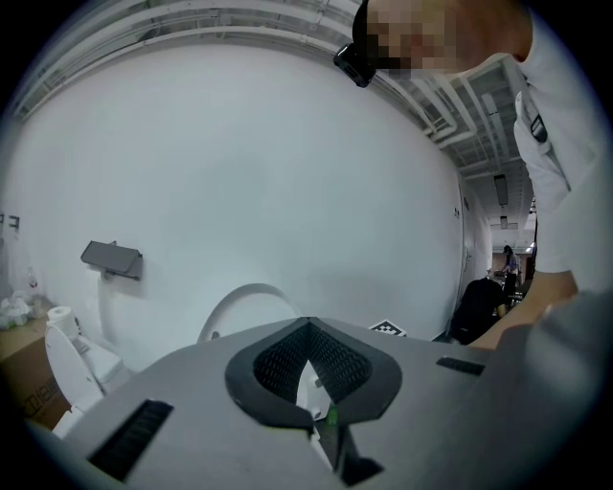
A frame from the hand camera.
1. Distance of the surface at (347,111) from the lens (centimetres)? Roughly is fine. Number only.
69
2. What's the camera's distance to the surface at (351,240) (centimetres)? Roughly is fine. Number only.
65
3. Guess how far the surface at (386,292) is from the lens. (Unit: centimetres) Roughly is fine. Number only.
72
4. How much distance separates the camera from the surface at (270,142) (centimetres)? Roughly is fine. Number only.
54
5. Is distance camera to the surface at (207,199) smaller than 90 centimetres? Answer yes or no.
yes
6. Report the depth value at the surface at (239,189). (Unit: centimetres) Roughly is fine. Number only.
49
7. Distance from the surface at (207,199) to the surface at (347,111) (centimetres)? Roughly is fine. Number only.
93
